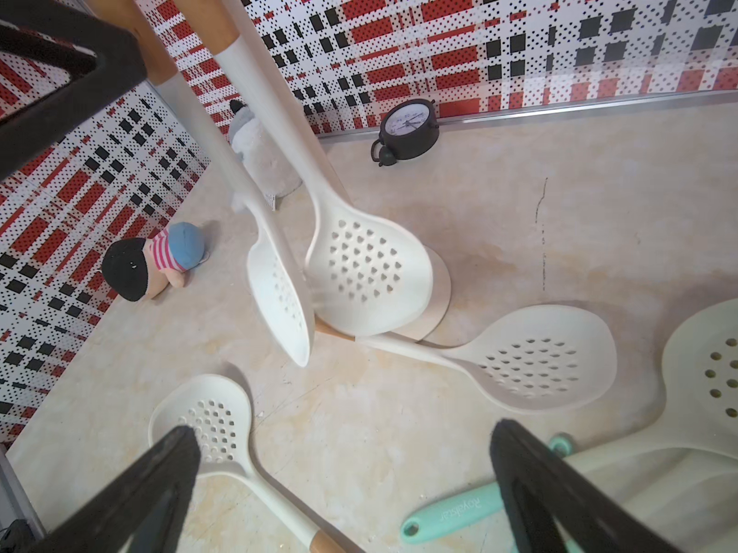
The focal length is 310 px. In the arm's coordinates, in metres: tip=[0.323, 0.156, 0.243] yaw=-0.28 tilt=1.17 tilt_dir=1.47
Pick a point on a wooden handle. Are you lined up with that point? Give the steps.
Wooden handle: at (158, 56)
Spot straight below the gripper: (449, 504)
Offset right in the picture ~ -0.055 m
Offset up in the picture ~ 0.137 m
Picture right, in the arm's axes = (cos(yaw), sin(yaw)) = (cos(-0.28), sin(-0.28)) = (0.961, -0.276)
Picture up, in the arm's axes = (-sin(yaw), cos(yaw)) = (0.276, 0.961)
Move = offset right * picture right + offset up * picture up = -0.055 * (0.961, -0.276) + 0.137 * (0.276, 0.961) = (-0.015, 0.147) m
Target = tip + move = (0.323, 0.156) + (-0.015, 0.147) = (0.308, 0.303) m
Length of the move = sqrt((-0.015)**2 + 0.147**2) = 0.148 m
Lined up (within 0.02 m)? 0.148 >= 0.02, so no
